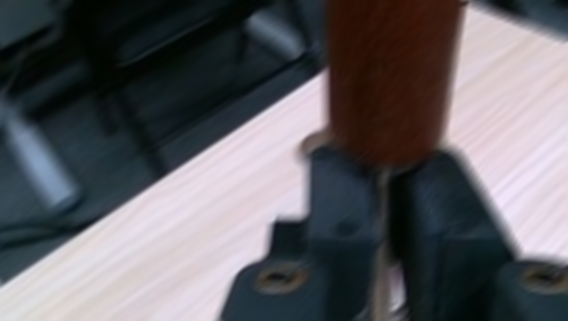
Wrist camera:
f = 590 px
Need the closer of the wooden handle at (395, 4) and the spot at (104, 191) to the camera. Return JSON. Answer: {"estimate": "wooden handle at (395, 4)"}
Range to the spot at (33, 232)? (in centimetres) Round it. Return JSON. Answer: {"estimate_cm": 145}
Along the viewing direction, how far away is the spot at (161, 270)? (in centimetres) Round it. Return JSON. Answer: {"estimate_cm": 46}
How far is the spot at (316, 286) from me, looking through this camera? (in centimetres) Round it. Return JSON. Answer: {"estimate_cm": 7}
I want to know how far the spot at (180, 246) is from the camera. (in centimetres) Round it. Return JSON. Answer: {"estimate_cm": 47}
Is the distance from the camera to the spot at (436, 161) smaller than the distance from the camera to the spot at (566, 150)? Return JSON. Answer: {"estimate": true}
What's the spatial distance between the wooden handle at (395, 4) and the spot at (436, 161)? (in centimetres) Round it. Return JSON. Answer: {"estimate_cm": 3}
